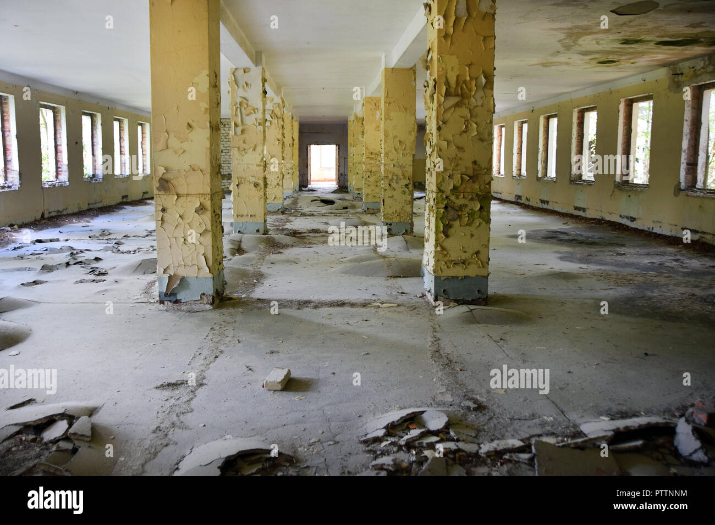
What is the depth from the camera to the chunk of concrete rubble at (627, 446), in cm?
297.1
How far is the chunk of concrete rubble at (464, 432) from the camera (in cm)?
314.8
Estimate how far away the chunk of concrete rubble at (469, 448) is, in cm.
297.6
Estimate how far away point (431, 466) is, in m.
2.732
